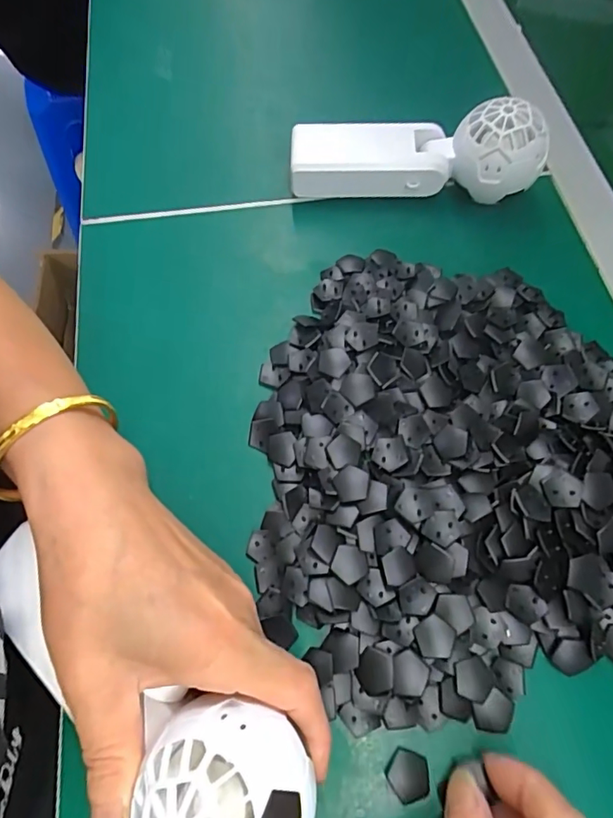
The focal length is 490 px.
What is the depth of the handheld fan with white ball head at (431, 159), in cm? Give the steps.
Edge pixels: (291, 177), (548, 143)
True size ≈ 18.0 cm
Apparent size = √((548 − 291)² + (177 − 143)²) = 259 px
Distance = focal length × true size ÷ apparent size = 490 × 18.0 ÷ 259 = 34.1 cm
